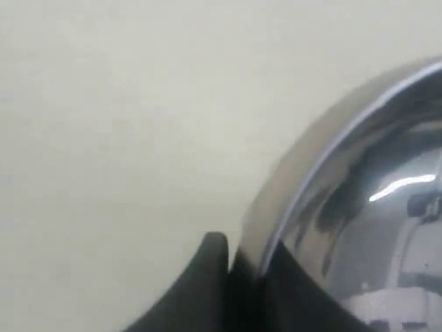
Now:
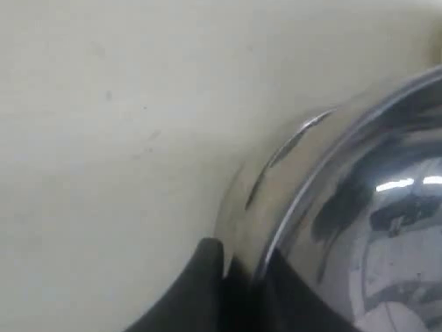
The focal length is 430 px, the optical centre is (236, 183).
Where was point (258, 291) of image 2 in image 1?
on the gripper
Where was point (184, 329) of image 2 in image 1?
on the gripper
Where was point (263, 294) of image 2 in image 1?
on the gripper
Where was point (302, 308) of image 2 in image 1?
on the gripper
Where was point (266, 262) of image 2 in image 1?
moved
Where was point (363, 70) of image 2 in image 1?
out of view
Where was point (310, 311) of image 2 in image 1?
on the gripper
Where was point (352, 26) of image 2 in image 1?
out of view
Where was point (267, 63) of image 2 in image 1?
out of view
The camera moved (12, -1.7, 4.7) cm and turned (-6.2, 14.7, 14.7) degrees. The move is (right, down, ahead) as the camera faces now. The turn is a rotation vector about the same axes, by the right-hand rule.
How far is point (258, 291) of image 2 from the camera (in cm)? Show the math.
Same point in image 1: it moves with the camera, so can't triangulate
Depth by eye ≈ 9.2 cm
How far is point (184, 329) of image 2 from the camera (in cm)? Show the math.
Same point in image 1: it moves with the camera, so can't triangulate
Depth by eye ≈ 7.5 cm
